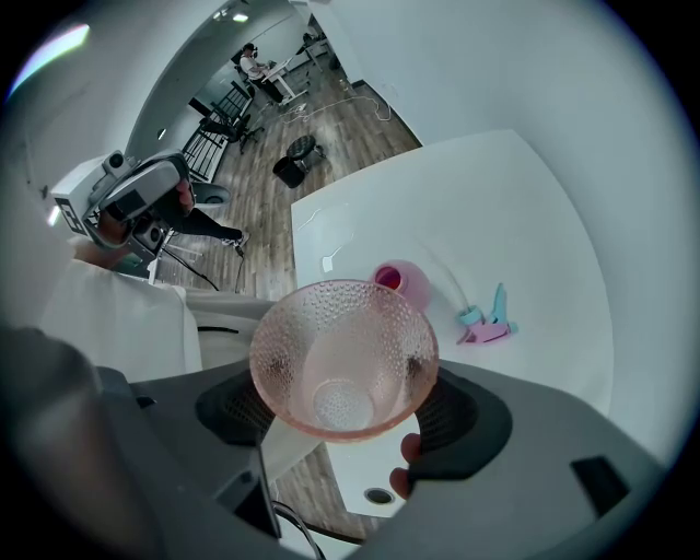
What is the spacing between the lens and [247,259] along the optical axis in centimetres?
168.3

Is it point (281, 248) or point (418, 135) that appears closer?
point (418, 135)

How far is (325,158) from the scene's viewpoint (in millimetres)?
1531

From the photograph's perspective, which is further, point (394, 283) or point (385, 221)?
point (385, 221)

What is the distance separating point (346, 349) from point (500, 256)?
287 millimetres

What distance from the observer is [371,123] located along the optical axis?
140.8 centimetres

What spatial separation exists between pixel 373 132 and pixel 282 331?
1.986 meters

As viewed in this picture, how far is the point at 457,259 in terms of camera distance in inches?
9.44

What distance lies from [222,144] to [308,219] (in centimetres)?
535.8

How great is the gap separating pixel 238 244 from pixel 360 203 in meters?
1.929

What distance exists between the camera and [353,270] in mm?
309

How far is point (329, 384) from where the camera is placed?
0.243ft

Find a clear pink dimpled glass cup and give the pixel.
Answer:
(342,359)

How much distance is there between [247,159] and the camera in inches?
91.18

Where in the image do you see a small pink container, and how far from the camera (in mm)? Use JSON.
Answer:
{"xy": [403, 280], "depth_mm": 125}

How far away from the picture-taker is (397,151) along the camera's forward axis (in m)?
1.212

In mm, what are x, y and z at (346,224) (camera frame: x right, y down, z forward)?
(-4, -108, 334)

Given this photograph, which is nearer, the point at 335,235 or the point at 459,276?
the point at 459,276

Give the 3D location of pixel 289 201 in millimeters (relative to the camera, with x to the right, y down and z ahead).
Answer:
(-612, -783, 1592)
